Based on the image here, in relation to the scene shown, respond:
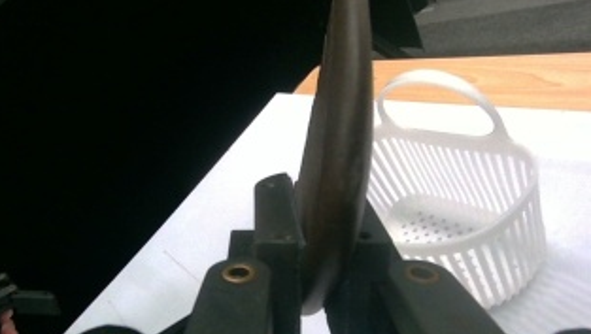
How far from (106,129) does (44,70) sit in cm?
20.6

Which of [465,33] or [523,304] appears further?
[465,33]

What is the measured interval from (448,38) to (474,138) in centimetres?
156.6

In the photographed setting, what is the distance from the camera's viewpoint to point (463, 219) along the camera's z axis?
33.5 centimetres

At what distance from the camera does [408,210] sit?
1.203 feet

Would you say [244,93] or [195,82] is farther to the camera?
[244,93]

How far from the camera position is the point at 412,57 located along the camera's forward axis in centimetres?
150.3

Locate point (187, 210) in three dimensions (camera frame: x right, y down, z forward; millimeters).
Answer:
(-151, 61, 563)

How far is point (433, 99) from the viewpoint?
48.8 cm

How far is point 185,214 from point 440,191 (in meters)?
0.350

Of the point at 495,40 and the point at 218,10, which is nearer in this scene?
the point at 218,10

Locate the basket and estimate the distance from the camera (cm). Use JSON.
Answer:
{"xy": [455, 214], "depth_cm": 34.0}

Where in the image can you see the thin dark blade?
(337, 142)

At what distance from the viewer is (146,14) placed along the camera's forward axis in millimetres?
1123

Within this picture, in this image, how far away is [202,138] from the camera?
1301 millimetres

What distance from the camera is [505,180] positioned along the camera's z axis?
277 mm

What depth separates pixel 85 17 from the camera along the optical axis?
102.2 centimetres

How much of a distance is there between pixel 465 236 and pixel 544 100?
255 millimetres

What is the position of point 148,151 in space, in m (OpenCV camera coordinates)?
(-0.435, -0.044, 1.184)
